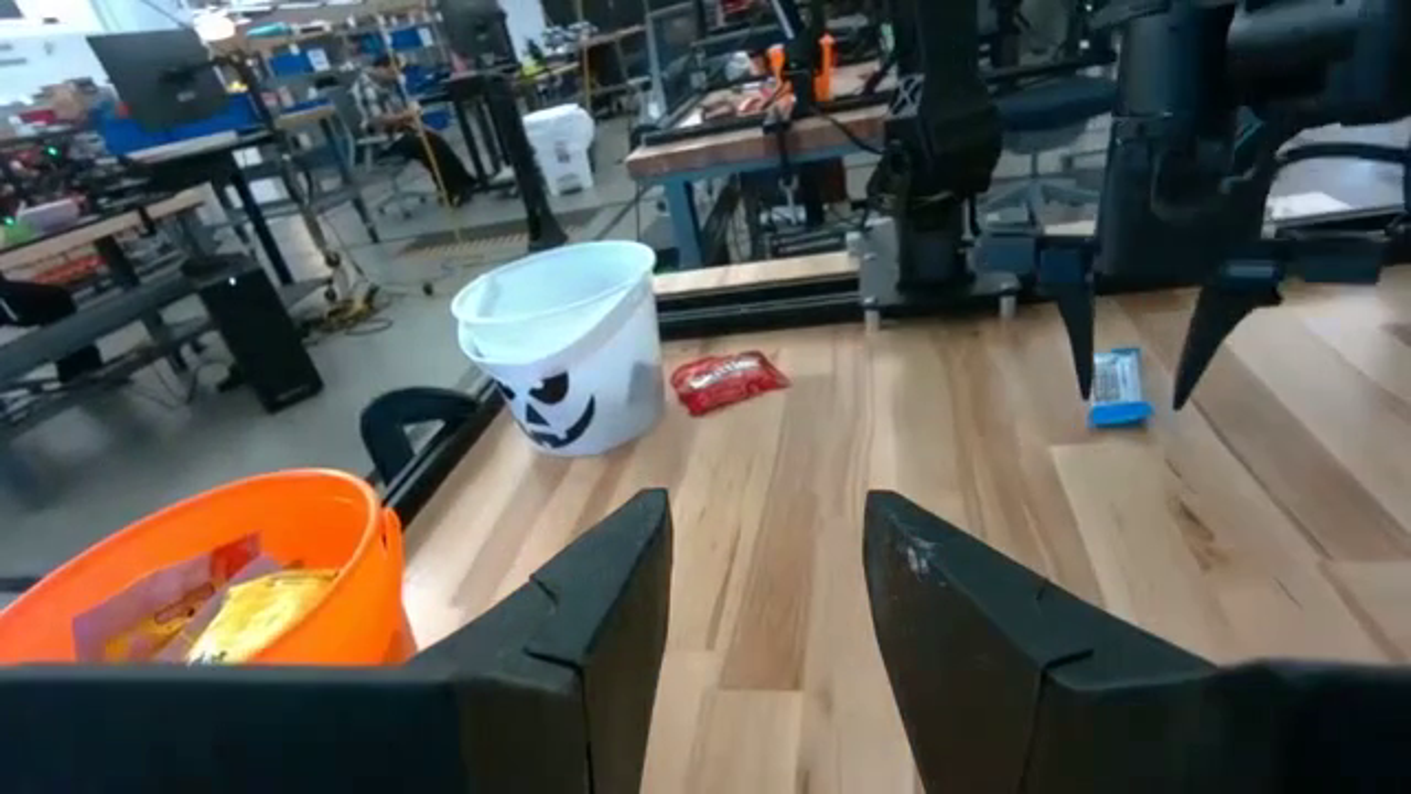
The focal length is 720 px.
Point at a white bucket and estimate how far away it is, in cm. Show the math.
Location: (556, 312)
Opposite edges: (471, 357), (658, 344)
Size in the image = √((658 − 471)² + (357 − 344)²) = 187 px
True size ≈ 12.7 cm
Depth = focal length × true size ÷ size in the image = 720 × 12.7 ÷ 187 = 48.9 cm
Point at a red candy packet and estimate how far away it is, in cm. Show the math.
Location: (717, 382)
Opposite edges: (677, 395), (769, 364)
Size in the image = √((769 − 677)² + (395 − 364)²) = 97 px
True size ≈ 7.6 cm
Depth = focal length × true size ÷ size in the image = 720 × 7.6 ÷ 97 = 56.4 cm
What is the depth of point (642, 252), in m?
0.515
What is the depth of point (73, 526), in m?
2.458
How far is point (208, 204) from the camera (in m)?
3.745
